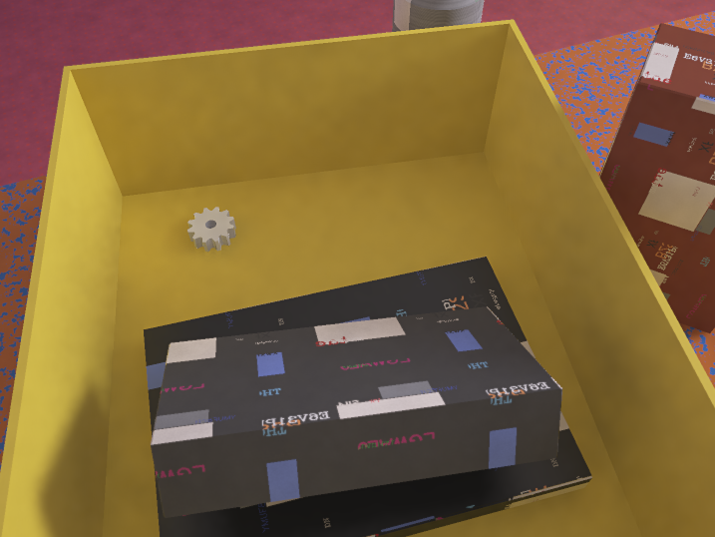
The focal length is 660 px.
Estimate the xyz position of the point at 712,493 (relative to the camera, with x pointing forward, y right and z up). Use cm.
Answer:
(29.2, 15.6, -9.9)

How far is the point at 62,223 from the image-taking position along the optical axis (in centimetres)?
36.9

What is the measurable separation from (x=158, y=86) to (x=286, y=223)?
0.431 ft

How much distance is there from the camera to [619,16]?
231.0 centimetres

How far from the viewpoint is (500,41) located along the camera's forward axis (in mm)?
463

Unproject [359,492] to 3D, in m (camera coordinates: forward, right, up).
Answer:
(0.360, 0.001, -0.122)

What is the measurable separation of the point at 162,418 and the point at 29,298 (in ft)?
0.295

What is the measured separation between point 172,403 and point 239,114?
0.241 m

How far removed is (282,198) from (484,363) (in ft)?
0.800

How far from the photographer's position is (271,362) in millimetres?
340

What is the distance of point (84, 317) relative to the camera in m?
0.384

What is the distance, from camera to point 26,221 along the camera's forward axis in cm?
50.6

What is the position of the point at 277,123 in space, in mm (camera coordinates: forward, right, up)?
(487, -59, 106)

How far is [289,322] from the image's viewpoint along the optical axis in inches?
16.78

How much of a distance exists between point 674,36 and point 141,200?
14.96 inches

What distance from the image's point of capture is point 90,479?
35.6 centimetres

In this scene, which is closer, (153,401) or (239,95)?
(153,401)

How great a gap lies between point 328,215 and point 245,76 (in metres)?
0.118

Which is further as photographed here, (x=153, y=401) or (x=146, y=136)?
(x=146, y=136)

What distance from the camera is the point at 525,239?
0.479m
